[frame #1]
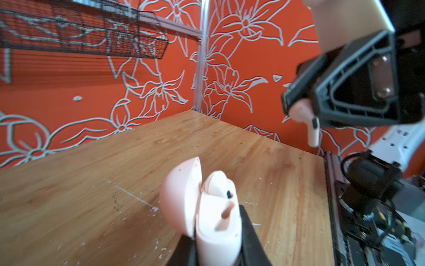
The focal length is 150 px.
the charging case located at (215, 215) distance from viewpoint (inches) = 2.9
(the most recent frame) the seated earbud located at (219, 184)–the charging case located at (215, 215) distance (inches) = 0.6
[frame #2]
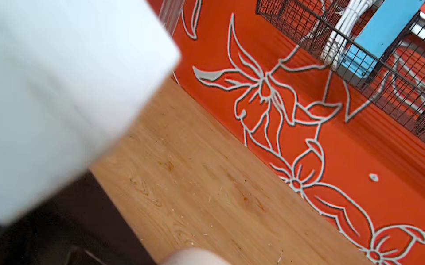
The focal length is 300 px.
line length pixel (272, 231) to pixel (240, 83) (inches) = 14.5
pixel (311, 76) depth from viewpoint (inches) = 26.3
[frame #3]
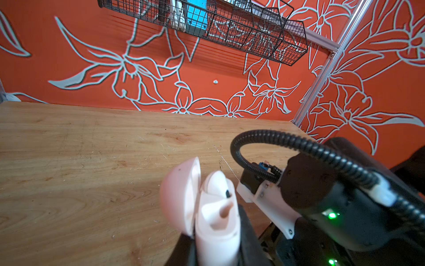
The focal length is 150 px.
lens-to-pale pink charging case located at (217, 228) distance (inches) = 2.6
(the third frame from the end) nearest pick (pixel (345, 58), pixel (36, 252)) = pixel (345, 58)
